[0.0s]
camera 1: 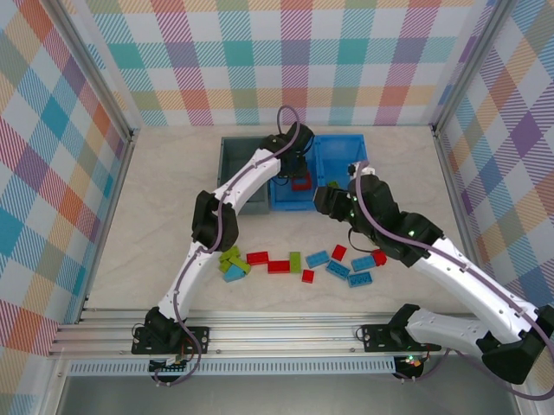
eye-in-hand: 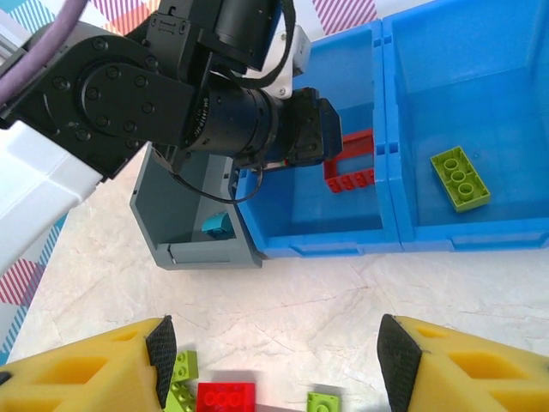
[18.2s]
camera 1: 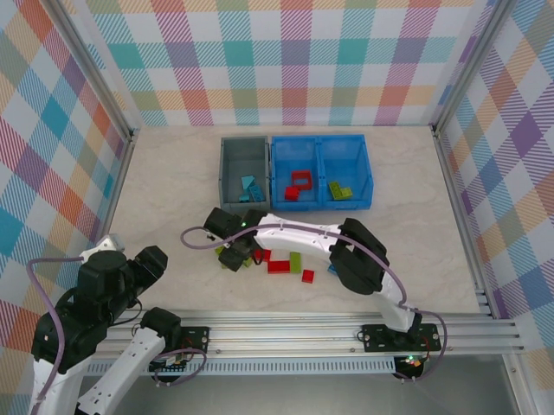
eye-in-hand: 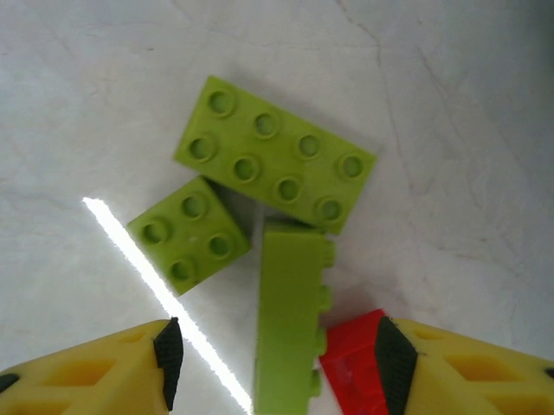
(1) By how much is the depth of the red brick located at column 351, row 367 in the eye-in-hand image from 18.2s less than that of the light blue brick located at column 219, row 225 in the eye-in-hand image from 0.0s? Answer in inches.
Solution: 12.7
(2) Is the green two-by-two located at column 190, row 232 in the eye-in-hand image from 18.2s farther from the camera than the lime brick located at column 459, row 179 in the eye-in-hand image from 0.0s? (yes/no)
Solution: no
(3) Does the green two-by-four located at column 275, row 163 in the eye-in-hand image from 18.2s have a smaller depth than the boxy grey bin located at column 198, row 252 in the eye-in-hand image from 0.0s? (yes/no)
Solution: yes
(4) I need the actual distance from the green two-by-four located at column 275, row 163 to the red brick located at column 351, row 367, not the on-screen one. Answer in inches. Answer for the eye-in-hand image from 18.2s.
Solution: 3.1
